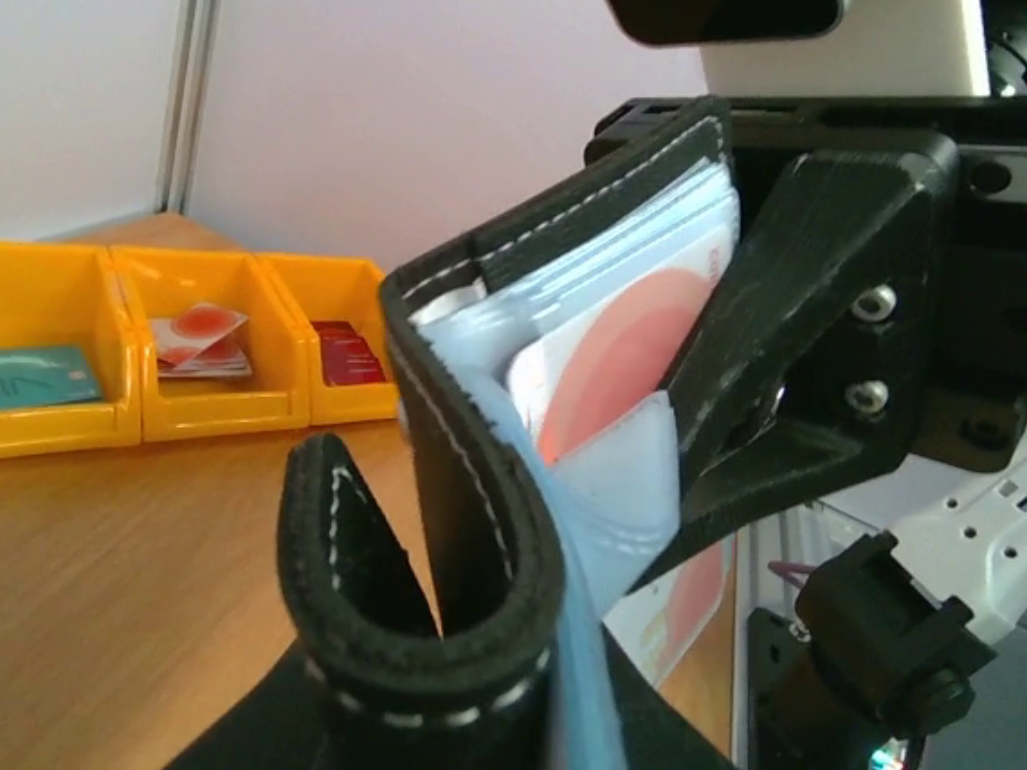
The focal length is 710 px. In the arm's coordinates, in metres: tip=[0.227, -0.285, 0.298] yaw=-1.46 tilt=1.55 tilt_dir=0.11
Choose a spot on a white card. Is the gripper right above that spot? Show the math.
White card: at (602, 357)
Going straight down, the gripper lands at: (456, 583)
Offset right in the picture ≈ 0.015 m
Offset up in the picture ≈ 0.024 m
Picture right, in the arm's axes = (cos(yaw), sin(yaw)) = (cos(-1.46), sin(-1.46)) = (0.111, -0.994)
Picture up, in the arm's axes = (-sin(yaw), cos(yaw)) = (0.994, 0.111)
Move = offset right · picture right + offset up · picture up = 0.015 · (0.111, -0.994) + 0.024 · (0.994, 0.111) = (0.026, -0.012) m
Target = tip + move = (0.227, -0.285) + (0.026, -0.012) = (0.253, -0.297) m
Length of the move = √(0.026² + (-0.012)²) = 0.029 m
Lined up (within 0.02 m)? 0.029 ≥ 0.02, so no
